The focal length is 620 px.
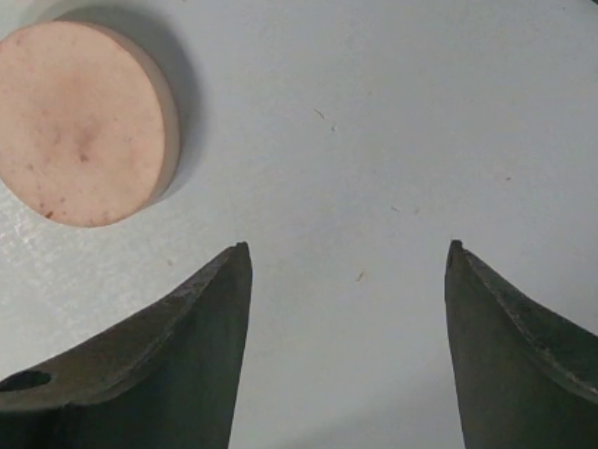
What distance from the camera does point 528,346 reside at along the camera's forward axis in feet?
0.279

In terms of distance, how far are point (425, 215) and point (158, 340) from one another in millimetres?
172

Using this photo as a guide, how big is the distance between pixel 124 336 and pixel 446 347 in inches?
7.64

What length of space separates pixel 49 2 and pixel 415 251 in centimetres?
18.5

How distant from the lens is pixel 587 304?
9.47 inches

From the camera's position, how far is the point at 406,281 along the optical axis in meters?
0.259

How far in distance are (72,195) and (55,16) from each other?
0.076 metres

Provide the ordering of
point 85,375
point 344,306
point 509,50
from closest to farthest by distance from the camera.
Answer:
1. point 85,375
2. point 509,50
3. point 344,306

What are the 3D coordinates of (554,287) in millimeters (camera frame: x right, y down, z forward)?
(103, 25, 242)

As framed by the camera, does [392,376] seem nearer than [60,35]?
No

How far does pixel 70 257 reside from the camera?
0.301m

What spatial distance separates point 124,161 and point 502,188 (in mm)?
154

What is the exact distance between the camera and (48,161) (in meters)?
0.273

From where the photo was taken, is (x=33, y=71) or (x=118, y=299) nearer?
(x=33, y=71)

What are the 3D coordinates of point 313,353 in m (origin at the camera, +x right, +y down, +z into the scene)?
(0.007, 0.058, 0.282)

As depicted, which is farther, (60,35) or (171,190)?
(171,190)

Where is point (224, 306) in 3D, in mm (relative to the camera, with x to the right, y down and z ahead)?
(-14, 15, 120)

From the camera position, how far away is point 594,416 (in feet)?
0.194

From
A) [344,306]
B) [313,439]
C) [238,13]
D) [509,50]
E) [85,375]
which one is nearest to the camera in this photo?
[85,375]

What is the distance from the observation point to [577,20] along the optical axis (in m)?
0.209

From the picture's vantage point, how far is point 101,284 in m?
0.302

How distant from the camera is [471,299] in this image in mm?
118

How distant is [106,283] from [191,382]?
216 mm
